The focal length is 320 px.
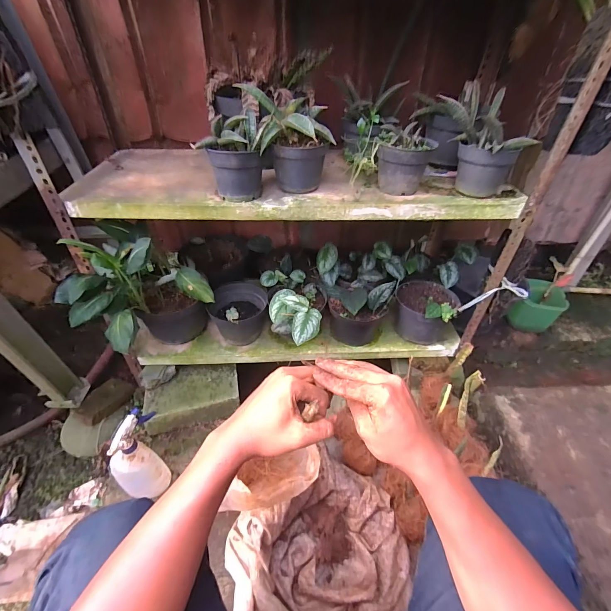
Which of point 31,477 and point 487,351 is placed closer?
point 31,477

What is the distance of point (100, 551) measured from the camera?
34.7 cm

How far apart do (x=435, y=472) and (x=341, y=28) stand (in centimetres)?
106.3

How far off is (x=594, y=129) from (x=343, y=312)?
63.8cm

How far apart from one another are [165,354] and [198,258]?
0.362 m

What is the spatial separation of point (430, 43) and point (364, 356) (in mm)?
899

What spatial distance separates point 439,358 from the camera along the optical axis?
965 millimetres

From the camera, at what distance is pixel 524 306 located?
1.202 meters

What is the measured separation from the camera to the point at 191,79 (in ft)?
3.087

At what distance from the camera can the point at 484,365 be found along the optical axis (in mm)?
1192

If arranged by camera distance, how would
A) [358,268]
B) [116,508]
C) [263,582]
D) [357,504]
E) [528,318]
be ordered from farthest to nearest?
[528,318], [358,268], [357,504], [263,582], [116,508]

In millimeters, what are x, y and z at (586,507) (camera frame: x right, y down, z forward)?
(706, 506, 806)

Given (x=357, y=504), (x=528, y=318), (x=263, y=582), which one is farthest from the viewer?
(x=528, y=318)

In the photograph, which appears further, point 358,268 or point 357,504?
point 358,268

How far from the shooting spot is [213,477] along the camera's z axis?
0.327 meters

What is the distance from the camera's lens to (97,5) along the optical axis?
830mm

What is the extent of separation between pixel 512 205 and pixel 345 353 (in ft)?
1.810

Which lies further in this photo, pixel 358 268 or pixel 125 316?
pixel 358 268

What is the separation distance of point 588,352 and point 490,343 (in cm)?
40.9

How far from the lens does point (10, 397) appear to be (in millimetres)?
1091

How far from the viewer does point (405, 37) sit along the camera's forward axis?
764 mm

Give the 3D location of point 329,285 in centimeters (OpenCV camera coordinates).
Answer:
(7.2, -6.1, 96.6)

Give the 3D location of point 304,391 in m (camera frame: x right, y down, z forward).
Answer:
(-0.001, 0.096, 0.360)
